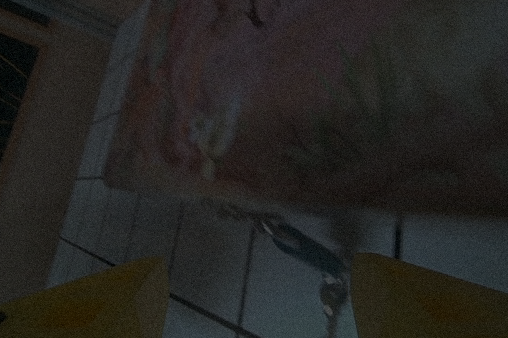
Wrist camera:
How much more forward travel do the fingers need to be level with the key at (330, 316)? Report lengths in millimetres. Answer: 51 millimetres
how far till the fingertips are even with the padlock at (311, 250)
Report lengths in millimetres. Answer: 51 millimetres
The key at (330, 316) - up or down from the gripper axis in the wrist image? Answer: down
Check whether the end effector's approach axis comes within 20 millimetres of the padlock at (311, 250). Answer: no
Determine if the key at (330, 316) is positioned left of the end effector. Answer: no
